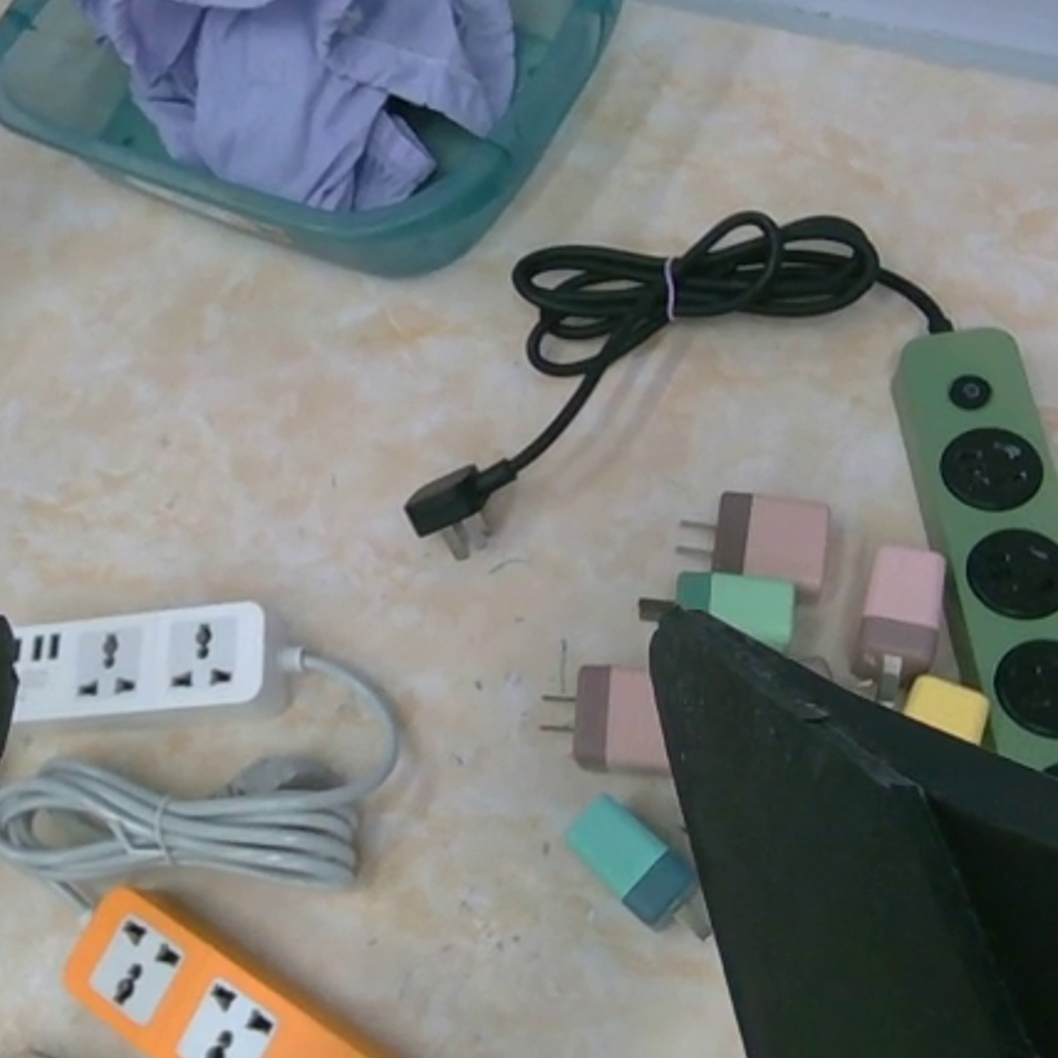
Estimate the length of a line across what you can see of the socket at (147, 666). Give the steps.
Actual size ≈ 5.3 cm
Endpoints: (143, 612), (152, 723)
Size in the image = √((152 - 143)² + (723 - 612)²) = 111 px
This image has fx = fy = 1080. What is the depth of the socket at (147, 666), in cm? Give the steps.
Depth = focal length · actual size / size in the image = 1080 · 5.3 / 111 = 51.6 cm
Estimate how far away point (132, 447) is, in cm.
60.2
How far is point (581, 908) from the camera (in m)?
0.44
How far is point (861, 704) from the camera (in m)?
0.10
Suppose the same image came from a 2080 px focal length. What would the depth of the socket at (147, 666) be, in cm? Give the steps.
Depth = focal length · actual size / size in the image = 2080 · 5.3 / 111 = 99.3 cm
